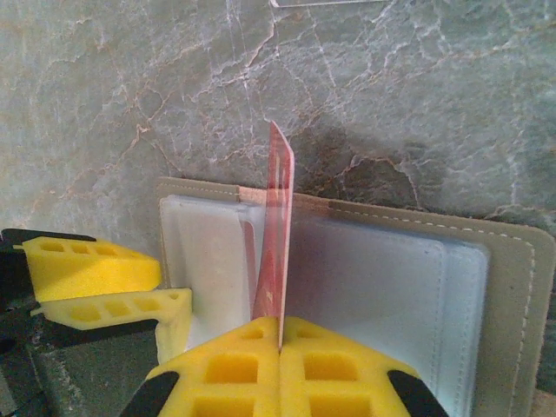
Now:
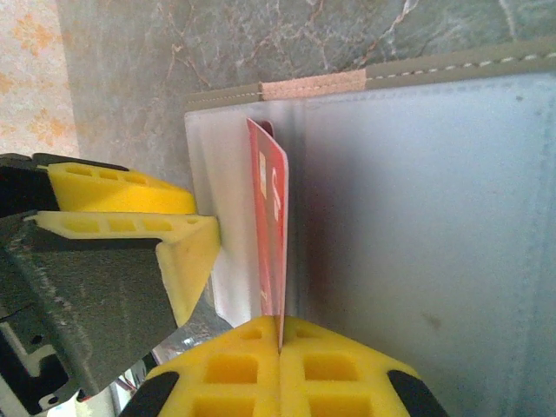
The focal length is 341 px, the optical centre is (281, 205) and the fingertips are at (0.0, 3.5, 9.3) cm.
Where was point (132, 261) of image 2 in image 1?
[134, 344]
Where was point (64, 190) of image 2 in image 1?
[41, 270]
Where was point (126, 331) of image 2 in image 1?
[121, 406]
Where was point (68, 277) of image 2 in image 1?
[81, 366]
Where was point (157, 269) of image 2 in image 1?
[154, 347]
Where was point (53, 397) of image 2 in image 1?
out of view
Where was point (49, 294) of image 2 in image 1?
[64, 383]
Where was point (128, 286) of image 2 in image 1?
[128, 366]
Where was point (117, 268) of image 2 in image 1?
[122, 351]
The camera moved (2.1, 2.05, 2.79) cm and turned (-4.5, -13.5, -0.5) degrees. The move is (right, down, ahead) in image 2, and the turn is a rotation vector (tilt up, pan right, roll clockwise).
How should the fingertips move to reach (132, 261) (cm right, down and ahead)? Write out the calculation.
Match in image 1: (134, 344)
Lens distortion: small
Corrected for the turn = (134, 344) rotated by (4.5, 13.5, 0.5) degrees = (224, 305)
Disparity in x = 224 - 132 = 92 px
Pixels from centre = 224 - 281 = -57 px
Depth = (focal length * move right - pixels from centre * move ahead) / disparity = (341 * 2.1 - (-57) * 2.79) / 92 = (716.1 - (-159.03)) / 92 = 875.13 / 92 = 9.5 cm
Right of the camera = (x - centre x) * depth / focal length = (132 - 281) * 9.5 / 341 = -4.2 cm
Down from the camera = (y - centre y) * depth / focal length = (261 - 205) * 9.5 / 341 = 1.6 cm
From the fingertips = (right, down, depth) - fingertips = (-4.2, 1.6, 9.5) - (0.0, 3.5, 9.3) = (-4.2, -1.9, 0.2) cm
Would closing now pinch that exact spot? maybe
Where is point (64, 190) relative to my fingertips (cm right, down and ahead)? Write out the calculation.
Match in image 1: (41, 270)
Lens distortion: small
Corrected for the turn = (41, 270) rotated by (4.5, 13.5, 0.5) degrees = (147, 235)
Disparity in x = 147 - 64 = 83 px
Pixels from centre = 147 - 281 = -134 px
Depth = (focal length * move right - pixels from centre * move ahead) / disparity = (341 * 2.1 - (-134) * 2.79) / 83 = (716.1 - (-373.86)) / 83 = 1089.96 / 83 = 13.1 cm
Right of the camera = (x - centre x) * depth / focal length = (64 - 281) * 13.1 / 341 = -8.3 cm
Down from the camera = (y - centre y) * depth / focal length = (190 - 205) * 13.1 / 341 = -0.6 cm
From the fingertips = (right, down, depth) - fingertips = (-8.3, -0.6, 13.1) - (0.0, 3.5, 9.3) = (-8.3, -4.1, 3.8) cm
Would closing now pinch that exact spot? no
